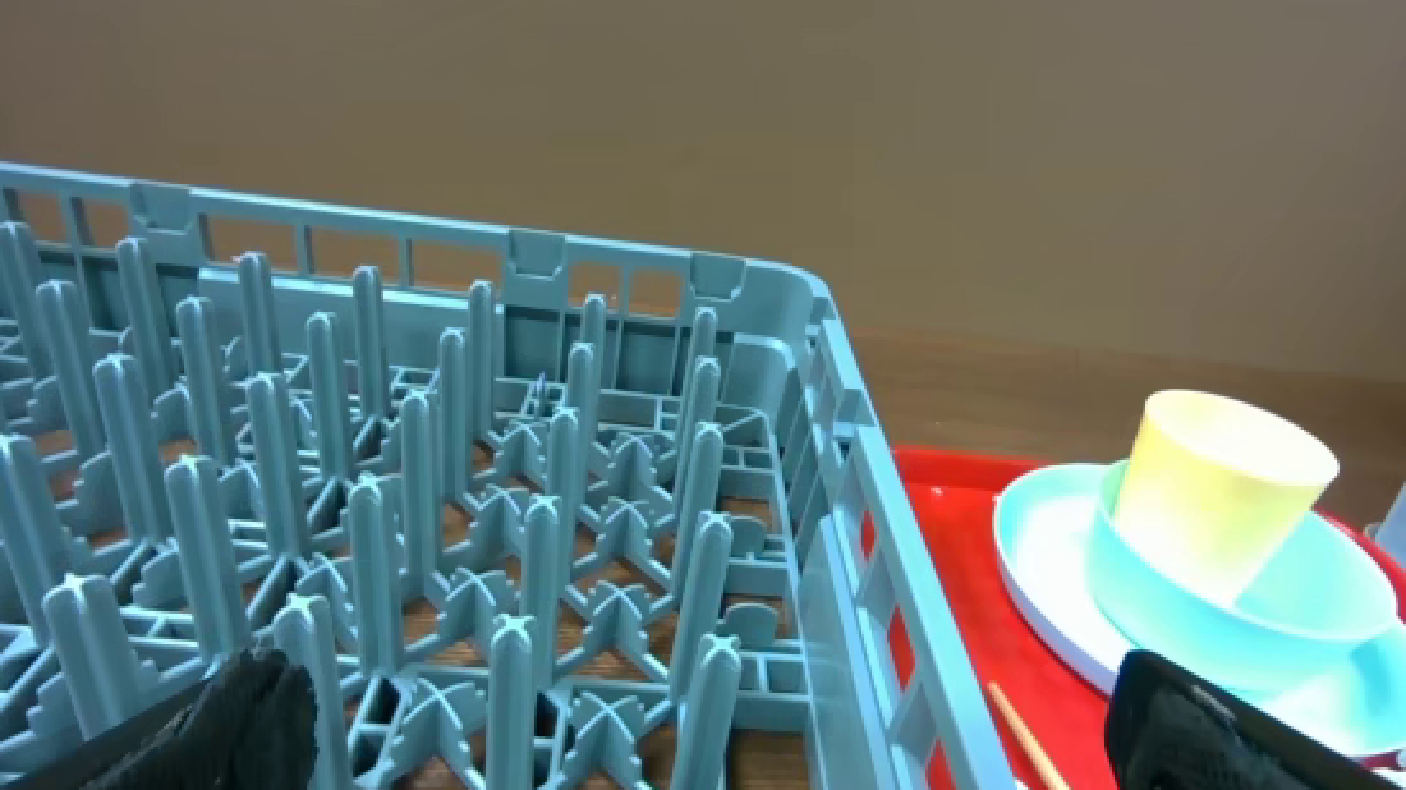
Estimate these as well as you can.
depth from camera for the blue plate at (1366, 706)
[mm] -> 327mm
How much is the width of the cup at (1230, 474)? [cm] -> 7.0cm
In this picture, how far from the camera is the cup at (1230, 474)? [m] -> 0.330m
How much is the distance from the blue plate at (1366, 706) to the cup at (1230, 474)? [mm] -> 107mm
